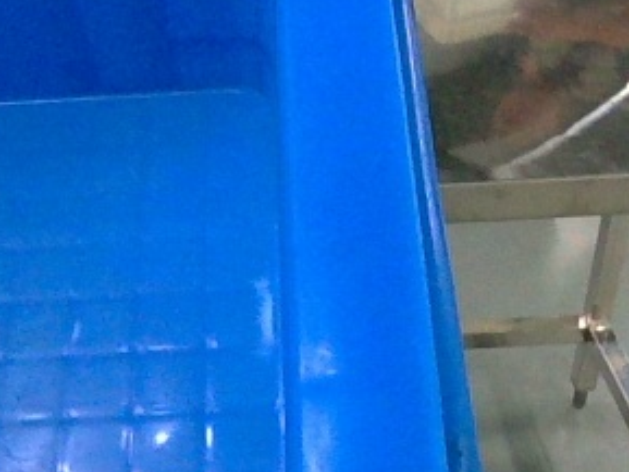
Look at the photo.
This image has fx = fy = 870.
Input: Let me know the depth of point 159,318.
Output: Roughly 10.6 inches from the viewpoint.
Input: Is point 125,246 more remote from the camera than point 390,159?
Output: Yes
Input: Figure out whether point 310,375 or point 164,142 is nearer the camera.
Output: Pretty sure it's point 310,375.
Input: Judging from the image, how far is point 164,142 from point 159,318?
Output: Just about 2.7 inches.
